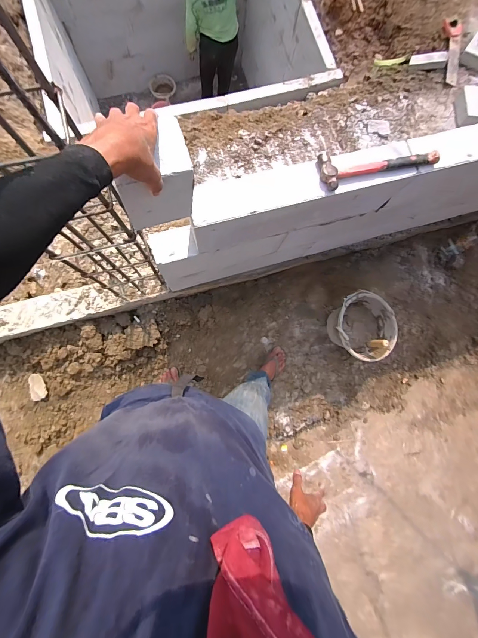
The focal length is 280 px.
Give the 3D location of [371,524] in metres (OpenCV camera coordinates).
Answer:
(0.590, 0.910, 1.304)

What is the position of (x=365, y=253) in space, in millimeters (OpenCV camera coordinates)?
(595, -311, 1335)

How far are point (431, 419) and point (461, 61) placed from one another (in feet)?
5.68

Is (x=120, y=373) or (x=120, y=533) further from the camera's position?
(x=120, y=373)

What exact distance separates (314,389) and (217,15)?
246.6 cm

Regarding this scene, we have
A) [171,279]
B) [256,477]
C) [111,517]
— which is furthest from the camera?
[171,279]

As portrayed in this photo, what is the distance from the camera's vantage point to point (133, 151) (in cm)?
34.1

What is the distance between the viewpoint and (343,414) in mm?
1439

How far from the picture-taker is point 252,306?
53.67 inches

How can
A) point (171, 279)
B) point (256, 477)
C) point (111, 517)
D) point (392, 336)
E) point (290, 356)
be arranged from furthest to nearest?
1. point (290, 356)
2. point (392, 336)
3. point (171, 279)
4. point (256, 477)
5. point (111, 517)

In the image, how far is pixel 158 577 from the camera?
0.539ft

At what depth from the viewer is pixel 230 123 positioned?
1.40m

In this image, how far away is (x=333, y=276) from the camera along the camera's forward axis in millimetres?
1479

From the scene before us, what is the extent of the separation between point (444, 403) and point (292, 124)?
1546mm

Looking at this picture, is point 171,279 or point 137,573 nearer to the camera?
point 137,573

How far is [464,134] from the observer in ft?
2.28

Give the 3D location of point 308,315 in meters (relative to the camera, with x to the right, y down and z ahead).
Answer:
(0.337, -0.021, 1.380)

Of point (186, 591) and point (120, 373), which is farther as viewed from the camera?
point (120, 373)

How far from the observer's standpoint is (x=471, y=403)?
4.738ft

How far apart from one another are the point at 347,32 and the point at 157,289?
5.860 ft

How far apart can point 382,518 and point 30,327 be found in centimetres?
170.1

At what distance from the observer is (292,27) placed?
5.756 ft

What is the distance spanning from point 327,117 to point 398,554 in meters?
1.94
